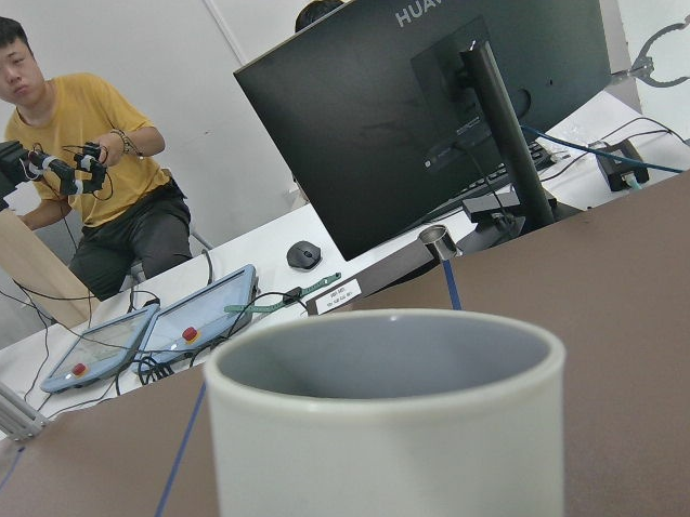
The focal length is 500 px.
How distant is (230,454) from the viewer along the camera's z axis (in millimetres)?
111

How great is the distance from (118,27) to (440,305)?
7.460 ft

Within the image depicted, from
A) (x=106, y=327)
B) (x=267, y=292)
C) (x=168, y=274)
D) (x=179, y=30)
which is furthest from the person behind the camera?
(x=179, y=30)

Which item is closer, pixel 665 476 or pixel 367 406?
pixel 367 406

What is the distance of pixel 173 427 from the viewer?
28.09 inches

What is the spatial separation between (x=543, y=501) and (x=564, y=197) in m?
0.83

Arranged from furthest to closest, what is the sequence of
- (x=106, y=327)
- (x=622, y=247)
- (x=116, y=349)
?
(x=106, y=327) > (x=116, y=349) > (x=622, y=247)

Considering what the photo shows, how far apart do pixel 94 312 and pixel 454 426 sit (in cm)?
171.4

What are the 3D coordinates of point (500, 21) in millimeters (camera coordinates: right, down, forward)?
(216, -329, 691)

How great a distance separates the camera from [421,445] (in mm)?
99

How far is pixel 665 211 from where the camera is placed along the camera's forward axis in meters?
0.57

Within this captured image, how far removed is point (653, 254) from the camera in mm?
529

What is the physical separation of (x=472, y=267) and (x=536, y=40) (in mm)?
354

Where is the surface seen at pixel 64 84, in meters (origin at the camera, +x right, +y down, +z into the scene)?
(-0.995, -0.617, 1.772)

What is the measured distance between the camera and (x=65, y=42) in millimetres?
2268

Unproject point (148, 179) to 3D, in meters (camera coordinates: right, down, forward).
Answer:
(-0.753, -0.306, 1.925)

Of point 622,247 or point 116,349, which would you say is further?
point 116,349

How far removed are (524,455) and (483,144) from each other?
707 mm

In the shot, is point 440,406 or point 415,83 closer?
point 440,406

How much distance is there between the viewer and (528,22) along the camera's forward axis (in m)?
0.71

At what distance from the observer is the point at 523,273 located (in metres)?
0.60

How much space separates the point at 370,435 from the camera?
3.88 inches

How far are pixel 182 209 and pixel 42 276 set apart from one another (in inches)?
22.77
